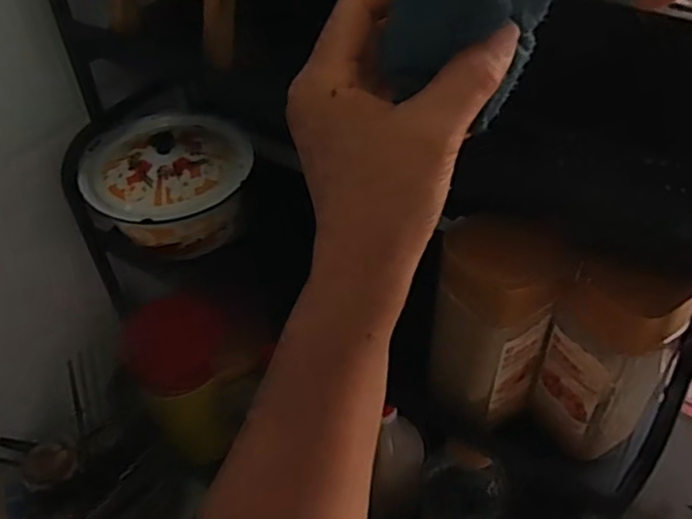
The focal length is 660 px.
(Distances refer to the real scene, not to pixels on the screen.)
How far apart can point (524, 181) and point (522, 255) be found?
0.152 ft

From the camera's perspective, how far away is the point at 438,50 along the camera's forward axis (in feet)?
0.838

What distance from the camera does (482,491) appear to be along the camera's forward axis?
22.98 inches

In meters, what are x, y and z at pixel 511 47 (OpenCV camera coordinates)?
(0.066, -0.085, 0.262)

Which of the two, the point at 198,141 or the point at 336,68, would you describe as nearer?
the point at 336,68

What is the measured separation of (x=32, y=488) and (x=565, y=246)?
477 mm

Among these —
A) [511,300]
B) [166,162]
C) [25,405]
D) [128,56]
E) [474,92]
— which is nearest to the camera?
[474,92]

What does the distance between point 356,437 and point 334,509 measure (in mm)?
32

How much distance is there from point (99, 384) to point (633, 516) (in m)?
0.588

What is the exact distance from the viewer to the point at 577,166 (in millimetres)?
408

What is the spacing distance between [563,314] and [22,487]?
1.547ft

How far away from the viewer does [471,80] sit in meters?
0.255

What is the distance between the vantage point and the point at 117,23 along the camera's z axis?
0.492m

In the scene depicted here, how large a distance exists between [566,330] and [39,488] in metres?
0.450

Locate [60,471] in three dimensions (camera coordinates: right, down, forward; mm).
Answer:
(-247, 183, 583)

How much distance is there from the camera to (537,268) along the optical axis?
1.309 feet

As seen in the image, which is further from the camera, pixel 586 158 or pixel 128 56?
pixel 128 56

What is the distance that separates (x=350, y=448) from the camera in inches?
11.58

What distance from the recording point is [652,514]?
71.2 cm

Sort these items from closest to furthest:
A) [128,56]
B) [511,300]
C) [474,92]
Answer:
[474,92] → [511,300] → [128,56]

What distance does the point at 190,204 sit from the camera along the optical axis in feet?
1.806

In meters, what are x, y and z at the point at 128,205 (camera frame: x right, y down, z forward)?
(-0.180, -0.045, 0.549)

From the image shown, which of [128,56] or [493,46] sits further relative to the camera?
[128,56]
